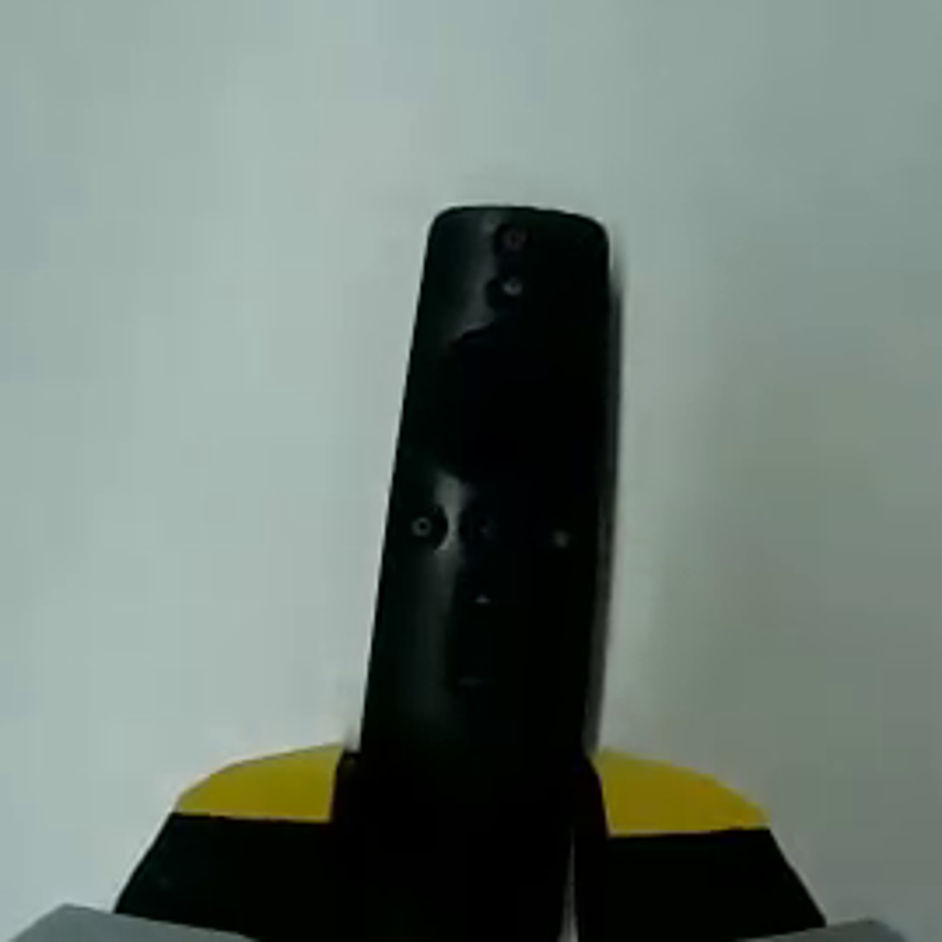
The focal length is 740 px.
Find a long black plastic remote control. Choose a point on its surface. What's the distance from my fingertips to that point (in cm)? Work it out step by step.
Where the fingertips would meet: at (460, 672), depth ~ 12.4 cm
Long black plastic remote control: at (460, 779), depth ~ 10.4 cm
Forward = object depth - fingertip depth = 10.4 - 12.4 = -2.0 cm
Right of the fingertips ~ 0.0 cm
Down from the fingertips ~ 1.0 cm
Distance = sqrt(forward**2 + right**2 + down**2) = sqrt((-2.0)**2 + 0.0**2 + 1.0**2) = 2.2 cm
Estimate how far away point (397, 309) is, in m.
0.159
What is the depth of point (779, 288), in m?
0.160
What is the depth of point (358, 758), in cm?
11.0
